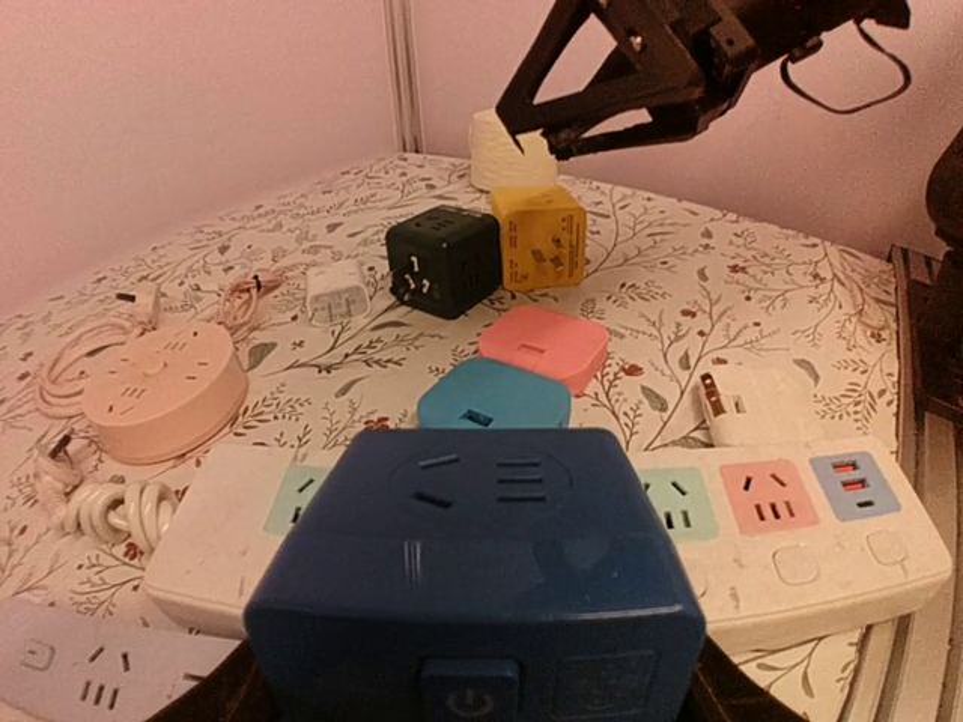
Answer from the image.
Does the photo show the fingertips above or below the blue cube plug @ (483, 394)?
In the photo, the fingertips are below the blue cube plug @ (483, 394).
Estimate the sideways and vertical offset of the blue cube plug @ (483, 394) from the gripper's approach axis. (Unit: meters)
It's 0.002 meters right and 0.036 meters down.
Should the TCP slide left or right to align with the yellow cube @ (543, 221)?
For the yellow cube @ (543, 221), it's right.
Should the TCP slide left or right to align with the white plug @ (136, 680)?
For the white plug @ (136, 680), it's left.
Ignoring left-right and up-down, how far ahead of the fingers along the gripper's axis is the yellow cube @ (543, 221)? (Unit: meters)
0.277 meters in the pointing direction.
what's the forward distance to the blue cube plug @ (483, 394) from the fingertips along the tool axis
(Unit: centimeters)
Around 15.1 centimeters forward.
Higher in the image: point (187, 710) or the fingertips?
In the image, the fingertips appear higher than point (187, 710).
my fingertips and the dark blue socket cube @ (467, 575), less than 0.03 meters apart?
No
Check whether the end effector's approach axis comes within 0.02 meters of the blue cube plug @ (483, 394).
No
